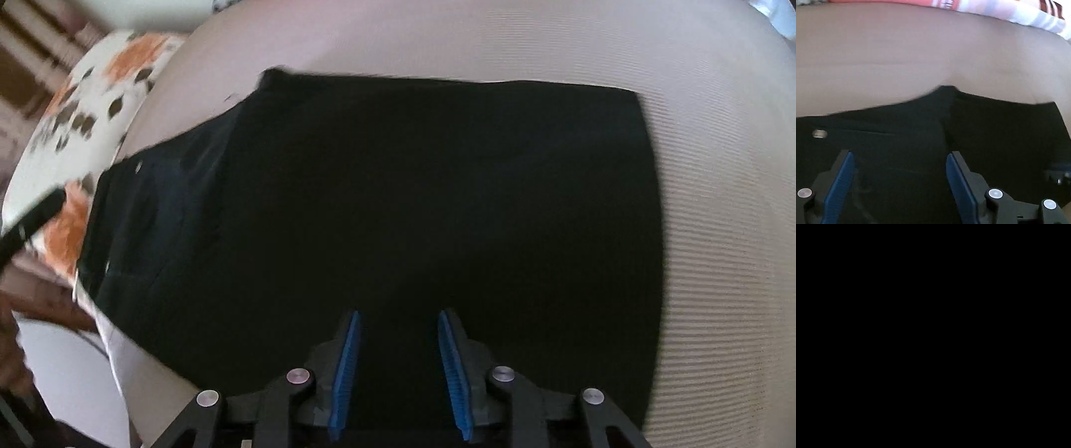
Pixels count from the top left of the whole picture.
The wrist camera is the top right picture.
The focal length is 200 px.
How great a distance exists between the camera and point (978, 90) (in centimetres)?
34.8

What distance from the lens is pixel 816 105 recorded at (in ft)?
0.81

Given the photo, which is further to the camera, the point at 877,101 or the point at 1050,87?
the point at 1050,87

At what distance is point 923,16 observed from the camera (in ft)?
1.51

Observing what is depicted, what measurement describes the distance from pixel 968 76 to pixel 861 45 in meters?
0.21

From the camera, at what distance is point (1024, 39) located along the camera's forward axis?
0.54m

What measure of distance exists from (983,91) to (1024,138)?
11.3 cm

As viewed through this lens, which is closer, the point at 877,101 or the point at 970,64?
the point at 877,101

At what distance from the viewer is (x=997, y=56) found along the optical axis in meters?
0.43

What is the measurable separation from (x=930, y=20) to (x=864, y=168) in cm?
39.3

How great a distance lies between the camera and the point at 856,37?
354mm

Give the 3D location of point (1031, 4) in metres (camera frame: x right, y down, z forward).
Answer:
(0.331, -0.331, 0.515)

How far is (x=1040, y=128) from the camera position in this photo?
1.082 ft

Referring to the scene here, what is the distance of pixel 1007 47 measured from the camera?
471mm

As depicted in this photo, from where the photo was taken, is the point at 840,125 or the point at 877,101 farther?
the point at 877,101

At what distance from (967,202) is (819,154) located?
6.66 inches

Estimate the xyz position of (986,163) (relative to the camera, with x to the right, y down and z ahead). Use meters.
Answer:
(0.073, 0.070, 0.255)
